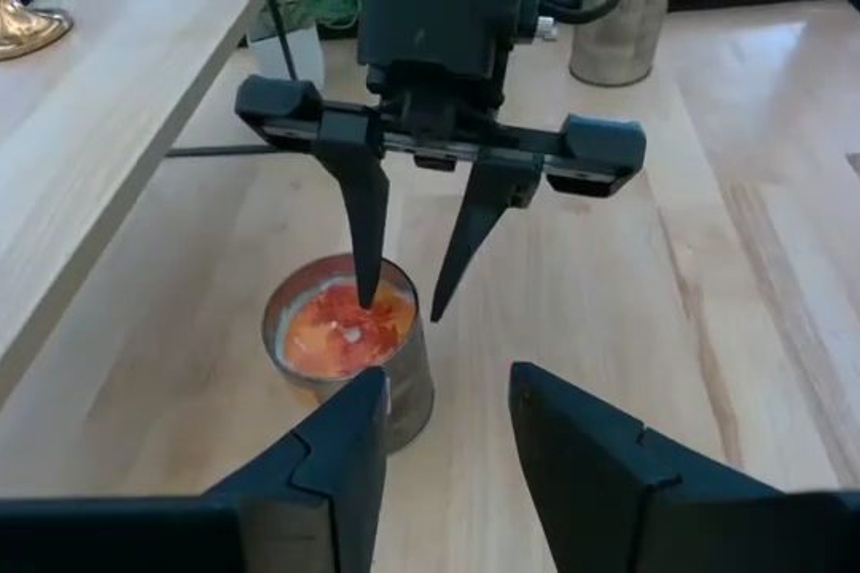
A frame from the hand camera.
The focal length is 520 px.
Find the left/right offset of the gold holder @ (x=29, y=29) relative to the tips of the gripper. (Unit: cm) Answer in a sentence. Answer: For the fingers to line up with the gold holder @ (x=29, y=29), the hand should shift 25.2 cm left.
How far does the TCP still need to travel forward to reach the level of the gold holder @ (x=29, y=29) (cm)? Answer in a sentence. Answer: Moving straight along its axis, the tool tip reaches the level of the gold holder @ (x=29, y=29) after 27.6 cm.
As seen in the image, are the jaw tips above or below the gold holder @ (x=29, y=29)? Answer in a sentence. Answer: In the image, the jaw tips are below the gold holder @ (x=29, y=29).
